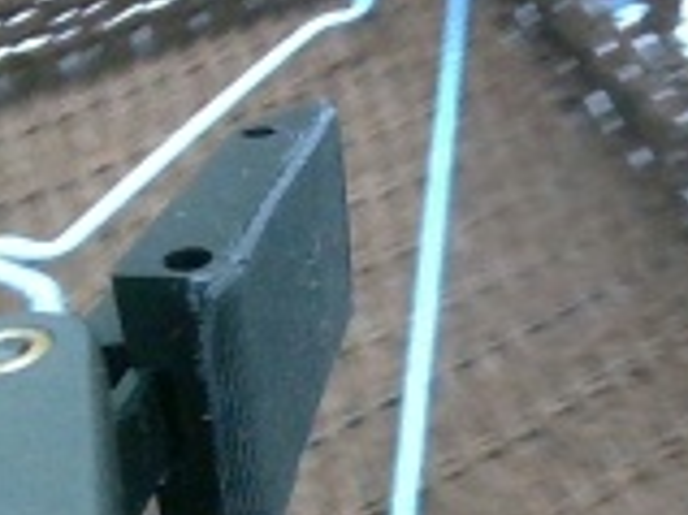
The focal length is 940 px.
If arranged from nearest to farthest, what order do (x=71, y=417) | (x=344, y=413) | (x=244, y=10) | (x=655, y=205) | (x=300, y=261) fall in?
(x=71, y=417)
(x=300, y=261)
(x=344, y=413)
(x=655, y=205)
(x=244, y=10)

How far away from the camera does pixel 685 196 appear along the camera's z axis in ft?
0.95

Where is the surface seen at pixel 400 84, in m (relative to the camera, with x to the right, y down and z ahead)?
(0.021, -0.063, 0.348)

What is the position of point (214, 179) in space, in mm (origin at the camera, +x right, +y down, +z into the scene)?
(-12, -8, 98)

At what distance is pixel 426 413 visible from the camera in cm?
27.0

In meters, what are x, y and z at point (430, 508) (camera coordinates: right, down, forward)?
(0.024, 0.067, 0.254)

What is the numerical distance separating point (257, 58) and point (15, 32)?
8.0 cm

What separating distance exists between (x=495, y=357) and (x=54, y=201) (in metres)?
0.15

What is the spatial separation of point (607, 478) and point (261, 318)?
0.19 metres

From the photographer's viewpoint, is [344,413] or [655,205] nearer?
[344,413]

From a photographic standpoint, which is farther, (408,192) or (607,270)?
(408,192)

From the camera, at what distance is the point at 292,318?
9.6 centimetres

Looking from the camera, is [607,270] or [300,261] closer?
[300,261]

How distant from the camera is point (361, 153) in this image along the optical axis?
330mm

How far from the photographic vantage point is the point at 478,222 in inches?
12.12

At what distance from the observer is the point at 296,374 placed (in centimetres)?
9.8

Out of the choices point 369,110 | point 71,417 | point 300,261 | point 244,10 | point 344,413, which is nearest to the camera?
point 71,417

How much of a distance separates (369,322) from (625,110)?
109mm

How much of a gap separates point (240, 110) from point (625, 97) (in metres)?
0.14

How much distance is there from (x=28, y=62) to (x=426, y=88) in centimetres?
14.0

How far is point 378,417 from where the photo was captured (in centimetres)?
27.1

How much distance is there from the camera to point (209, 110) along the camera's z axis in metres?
0.35

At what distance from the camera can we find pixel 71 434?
0.07 m
